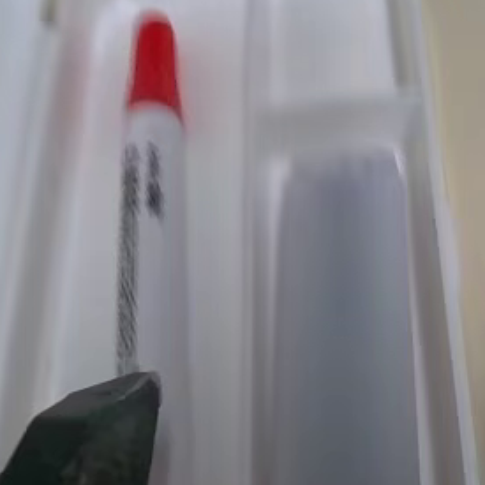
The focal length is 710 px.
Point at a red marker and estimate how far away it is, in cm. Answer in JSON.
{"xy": [154, 323], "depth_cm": 14.2}
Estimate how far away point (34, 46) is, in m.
0.173
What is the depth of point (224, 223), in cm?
15.0
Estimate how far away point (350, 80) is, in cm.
16.2
